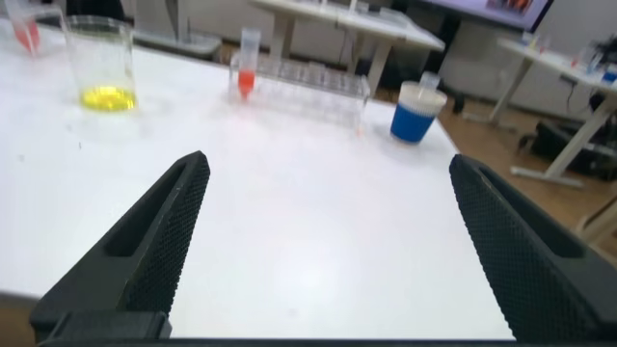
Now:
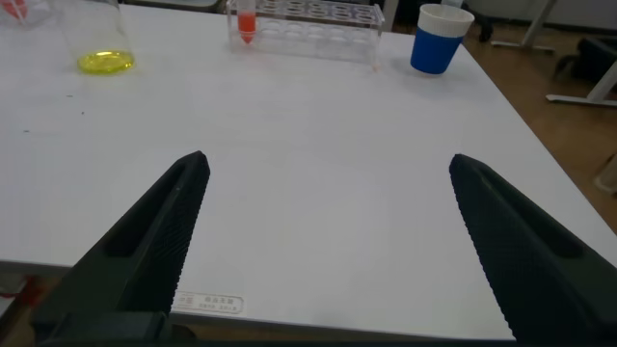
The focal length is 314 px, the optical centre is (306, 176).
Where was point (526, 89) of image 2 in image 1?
[493, 160]
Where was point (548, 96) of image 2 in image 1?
[511, 168]
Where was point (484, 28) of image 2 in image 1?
[457, 101]
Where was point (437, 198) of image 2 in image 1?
[408, 258]
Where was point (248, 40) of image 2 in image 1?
[245, 95]
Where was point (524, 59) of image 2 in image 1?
[492, 133]
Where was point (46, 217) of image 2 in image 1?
[29, 246]
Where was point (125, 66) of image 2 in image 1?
[127, 105]
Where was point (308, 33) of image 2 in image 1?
[301, 94]
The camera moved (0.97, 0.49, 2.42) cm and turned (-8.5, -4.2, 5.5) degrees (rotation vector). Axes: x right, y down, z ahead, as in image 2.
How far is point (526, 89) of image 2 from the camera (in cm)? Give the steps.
Same point in image 1: (493, 160)
Lens distortion: small
With the camera's turn undone = (493, 160) rotated by (8.5, 4.2, -5.5) degrees = (526, 90)
Disparity in y = 90 - 89 = 1 px, too small to triangulate
Depth: about 214.8 cm
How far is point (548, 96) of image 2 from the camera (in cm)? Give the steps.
Same point in image 1: (511, 168)
Lens distortion: small
With the camera's turn undone = (511, 168) rotated by (8.5, 4.2, -5.5) degrees = (546, 97)
Disparity in x = 546 - 548 = -2 px, too small to triangulate
Depth: about 202.0 cm
